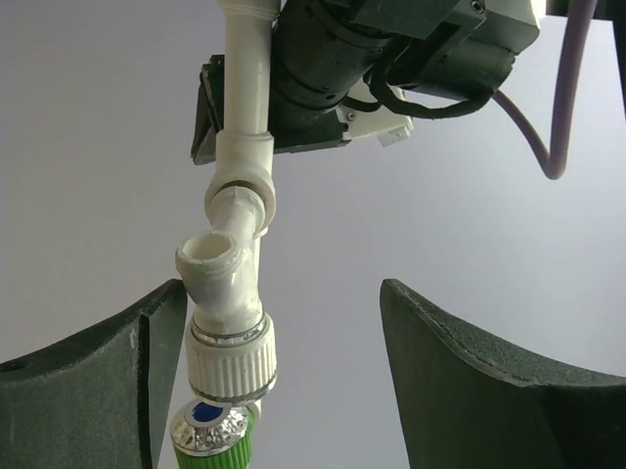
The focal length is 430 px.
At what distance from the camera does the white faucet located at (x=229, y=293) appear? 14.6 cm
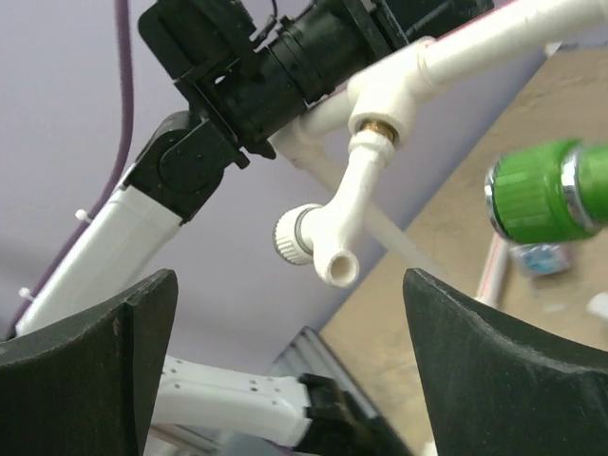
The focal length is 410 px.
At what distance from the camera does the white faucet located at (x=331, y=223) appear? 22.5 cm
